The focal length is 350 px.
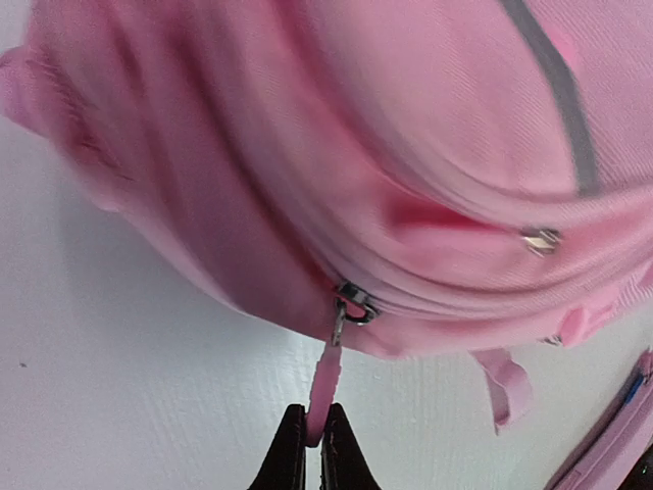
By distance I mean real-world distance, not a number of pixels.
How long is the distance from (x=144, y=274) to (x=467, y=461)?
24.8 centimetres

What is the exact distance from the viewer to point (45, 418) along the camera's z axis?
0.135 meters

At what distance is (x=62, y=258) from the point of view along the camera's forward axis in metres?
0.139

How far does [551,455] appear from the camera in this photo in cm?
23.2

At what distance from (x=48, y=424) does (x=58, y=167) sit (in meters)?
0.142

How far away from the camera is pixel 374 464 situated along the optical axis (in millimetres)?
184

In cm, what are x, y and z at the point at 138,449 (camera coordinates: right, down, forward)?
(-9.9, 11.6, 14.9)

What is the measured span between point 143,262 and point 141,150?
5.6cm

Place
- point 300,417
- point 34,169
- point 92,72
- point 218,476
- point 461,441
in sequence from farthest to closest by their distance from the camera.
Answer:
point 461,441 > point 218,476 > point 34,169 > point 92,72 > point 300,417

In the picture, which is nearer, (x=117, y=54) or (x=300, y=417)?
(x=300, y=417)

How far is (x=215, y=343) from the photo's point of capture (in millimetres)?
159

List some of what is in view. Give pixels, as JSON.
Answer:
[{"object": "metal slider", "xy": [355, 300]}]

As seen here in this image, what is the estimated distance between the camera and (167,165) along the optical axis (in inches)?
4.71

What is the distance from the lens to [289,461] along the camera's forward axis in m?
0.063

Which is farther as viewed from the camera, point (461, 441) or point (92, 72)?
point (461, 441)

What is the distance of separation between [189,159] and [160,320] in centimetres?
8.1

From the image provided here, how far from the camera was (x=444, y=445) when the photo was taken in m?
0.196

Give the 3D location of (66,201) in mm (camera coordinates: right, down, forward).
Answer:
(-122, -18, 138)
